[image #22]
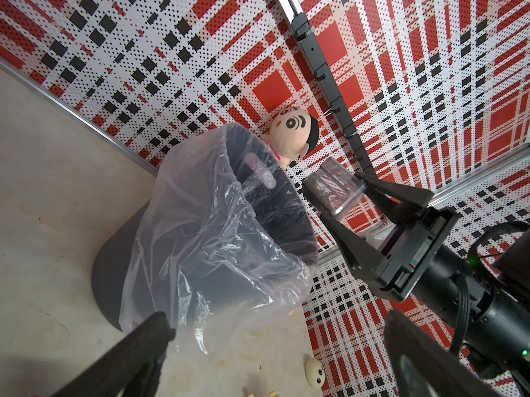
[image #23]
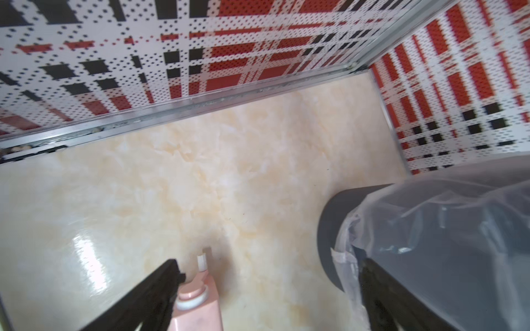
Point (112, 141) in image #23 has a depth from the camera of 25.3 cm.
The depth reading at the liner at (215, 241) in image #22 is 20.4 cm.
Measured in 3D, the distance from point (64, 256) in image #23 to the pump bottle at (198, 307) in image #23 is 17.0 cm.
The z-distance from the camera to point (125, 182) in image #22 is 48.1 cm.
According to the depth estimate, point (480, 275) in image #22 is 19.8 cm from the camera.
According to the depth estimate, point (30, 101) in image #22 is 40.4 cm from the camera.
